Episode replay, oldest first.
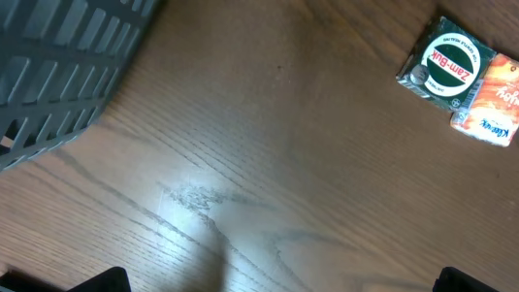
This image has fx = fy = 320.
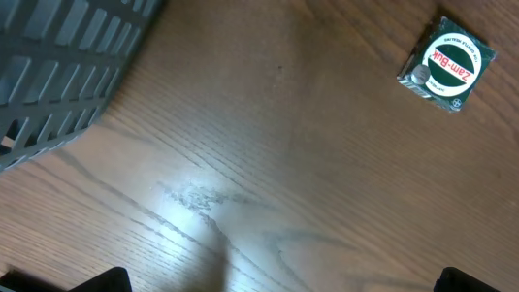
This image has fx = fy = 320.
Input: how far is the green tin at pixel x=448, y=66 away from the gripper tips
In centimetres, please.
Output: 28.1
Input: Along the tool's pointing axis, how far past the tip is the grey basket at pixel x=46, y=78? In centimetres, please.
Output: 10.3
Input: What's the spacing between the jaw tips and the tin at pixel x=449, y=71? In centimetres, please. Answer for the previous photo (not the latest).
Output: 28.1
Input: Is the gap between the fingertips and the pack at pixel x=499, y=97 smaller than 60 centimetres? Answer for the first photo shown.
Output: Yes
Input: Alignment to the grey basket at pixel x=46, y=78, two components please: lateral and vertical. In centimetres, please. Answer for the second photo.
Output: left by 12.6, up by 4.5
